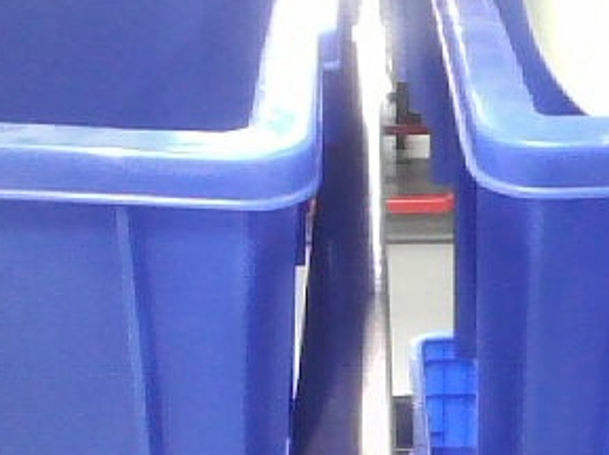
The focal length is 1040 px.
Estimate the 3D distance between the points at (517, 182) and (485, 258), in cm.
6.3
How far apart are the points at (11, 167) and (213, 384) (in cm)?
8.5
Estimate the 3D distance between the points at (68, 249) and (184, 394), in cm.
5.4
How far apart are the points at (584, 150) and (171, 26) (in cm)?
38.3
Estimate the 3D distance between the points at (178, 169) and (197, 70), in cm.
35.0
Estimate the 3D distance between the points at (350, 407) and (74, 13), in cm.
30.0
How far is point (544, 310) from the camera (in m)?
0.29
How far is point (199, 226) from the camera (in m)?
0.28
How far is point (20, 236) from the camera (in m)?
0.28
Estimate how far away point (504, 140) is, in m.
0.25
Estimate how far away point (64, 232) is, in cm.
27.5
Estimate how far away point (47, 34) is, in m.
0.57
